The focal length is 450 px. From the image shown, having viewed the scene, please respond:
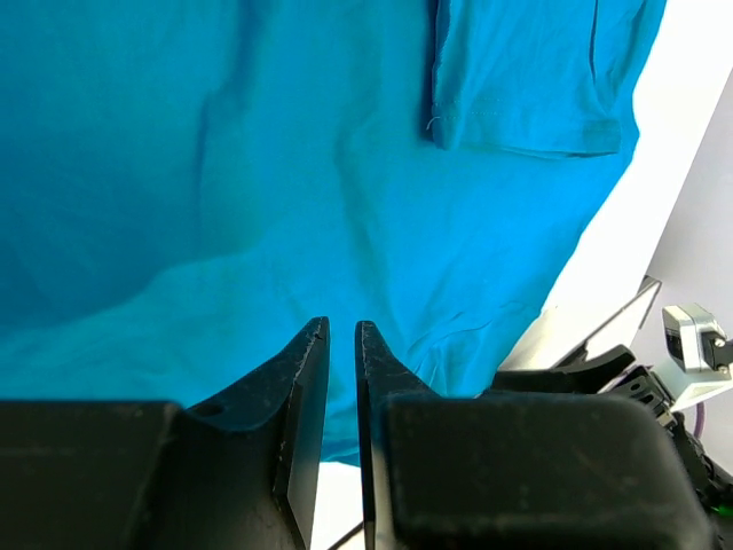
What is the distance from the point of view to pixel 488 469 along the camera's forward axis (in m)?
0.03

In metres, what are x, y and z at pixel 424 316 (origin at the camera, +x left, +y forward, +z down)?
(-0.040, 0.275, 0.023)

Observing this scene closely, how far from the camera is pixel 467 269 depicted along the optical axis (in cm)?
28.2

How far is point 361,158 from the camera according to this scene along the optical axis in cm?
19.2

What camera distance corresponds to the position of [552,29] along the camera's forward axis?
0.746 feet

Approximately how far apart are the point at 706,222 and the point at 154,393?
2.157ft

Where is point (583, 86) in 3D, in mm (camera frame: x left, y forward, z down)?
(-137, 271, -117)

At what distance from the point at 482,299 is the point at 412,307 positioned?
0.251 ft

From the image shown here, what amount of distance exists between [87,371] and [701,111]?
0.55 m

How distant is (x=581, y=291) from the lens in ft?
1.50

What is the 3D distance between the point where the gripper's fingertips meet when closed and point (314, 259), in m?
0.06

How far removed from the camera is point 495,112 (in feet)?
0.75

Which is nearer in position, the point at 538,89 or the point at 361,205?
the point at 361,205

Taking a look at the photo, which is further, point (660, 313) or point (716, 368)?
point (660, 313)

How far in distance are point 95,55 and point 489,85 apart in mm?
167

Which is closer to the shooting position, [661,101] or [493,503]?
[493,503]

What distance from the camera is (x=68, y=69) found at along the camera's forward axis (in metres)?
0.12

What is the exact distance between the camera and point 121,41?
121mm

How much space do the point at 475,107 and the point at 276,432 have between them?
19.4 cm

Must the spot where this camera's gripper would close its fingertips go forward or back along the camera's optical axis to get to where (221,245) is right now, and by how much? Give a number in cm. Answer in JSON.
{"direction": "forward", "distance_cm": 2.1}

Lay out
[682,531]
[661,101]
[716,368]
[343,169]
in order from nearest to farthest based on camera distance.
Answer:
1. [682,531]
2. [343,169]
3. [716,368]
4. [661,101]

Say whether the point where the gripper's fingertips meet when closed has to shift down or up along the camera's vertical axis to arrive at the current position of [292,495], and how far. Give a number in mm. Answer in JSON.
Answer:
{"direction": "down", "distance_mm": 22}

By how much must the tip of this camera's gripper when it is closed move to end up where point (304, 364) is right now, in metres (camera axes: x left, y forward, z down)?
(0.007, -0.048, 0.003)

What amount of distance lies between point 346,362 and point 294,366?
15.3cm

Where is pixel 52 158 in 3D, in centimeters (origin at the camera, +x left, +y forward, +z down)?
(8.5, 12.3, -3.3)

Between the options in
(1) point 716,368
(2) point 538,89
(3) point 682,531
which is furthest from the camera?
(1) point 716,368

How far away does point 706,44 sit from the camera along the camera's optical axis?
14.49 inches
